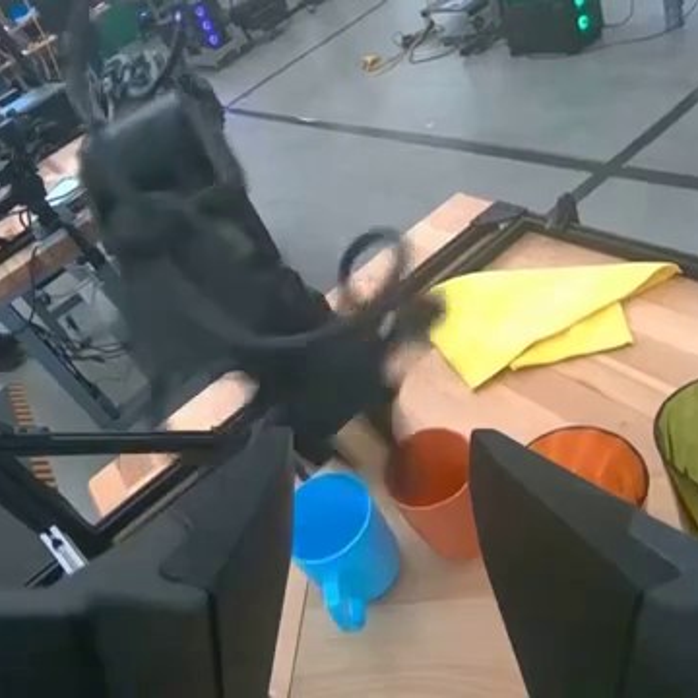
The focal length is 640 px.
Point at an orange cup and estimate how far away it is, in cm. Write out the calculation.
Position in the image: (584, 448)
Edges: (553, 430), (646, 482)
Size in pixels = sqrt((646 - 553)^2 + (482 - 430)^2) = 107 px
True size: about 7.4 cm
Depth = focal length * true size / size in pixels = 640 * 7.4 / 107 = 44.3 cm
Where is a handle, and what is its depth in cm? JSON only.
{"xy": [348, 609], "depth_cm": 51.3}
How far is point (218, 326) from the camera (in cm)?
28.5
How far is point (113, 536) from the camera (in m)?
0.792
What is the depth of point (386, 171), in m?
3.375
